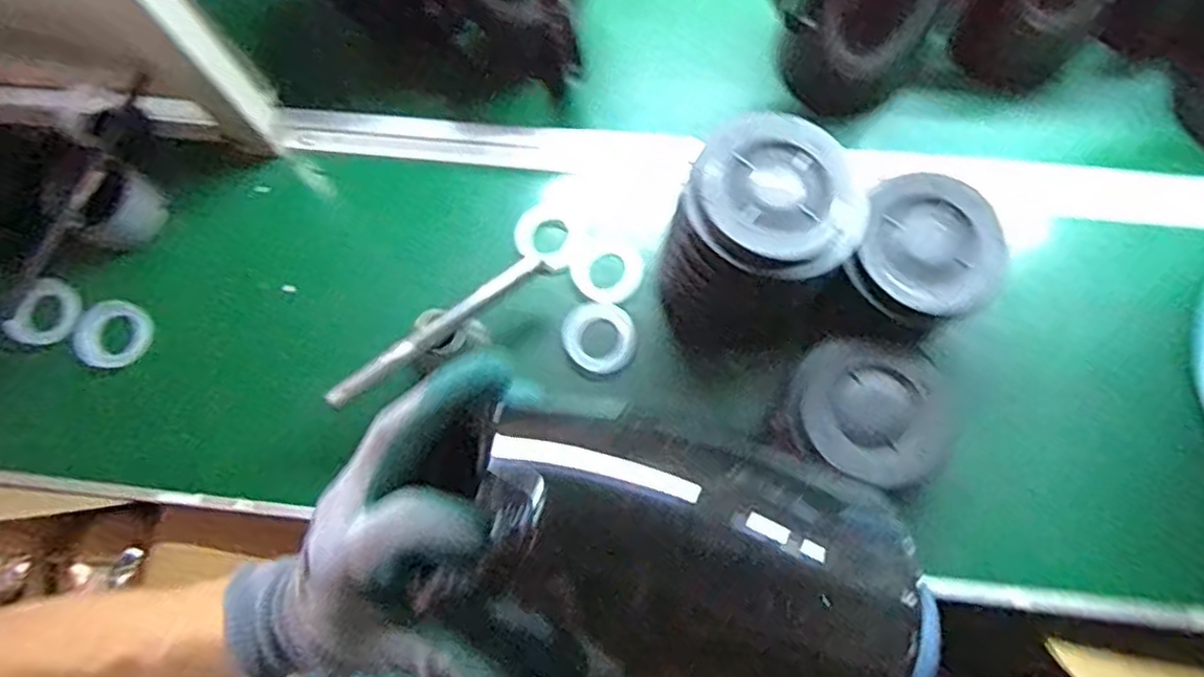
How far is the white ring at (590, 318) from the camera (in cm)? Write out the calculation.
Edges: (561, 340), (636, 340)
True span ≈ 6.5 cm
Span in the image = 636 - 561 = 75 px
Focal length ≈ 730 px
Distance from the camera = focal length * true span / span in the image = 730 * 6.5 / 75 = 63.3 cm
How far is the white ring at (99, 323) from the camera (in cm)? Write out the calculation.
Edges: (72, 335), (153, 334)
True span ≈ 7.2 cm
Span in the image = sqrt((153 - 72)^2 + (335 - 334)^2) = 81 px
Distance from the camera = focal length * true span / span in the image = 730 * 7.2 / 81 = 64.9 cm
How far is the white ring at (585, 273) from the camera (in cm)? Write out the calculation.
Edges: (568, 269), (643, 269)
True span ≈ 6.7 cm
Span in the image = 643 - 568 = 75 px
Distance from the camera = focal length * true span / span in the image = 730 * 6.7 / 75 = 65.2 cm
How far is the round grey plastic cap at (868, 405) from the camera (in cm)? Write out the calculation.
Edges: (786, 411), (951, 411)
True span ≈ 12.3 cm
Span in the image = 951 - 786 = 165 px
Distance from the camera = focal length * true span / span in the image = 730 * 12.3 / 165 = 54.4 cm
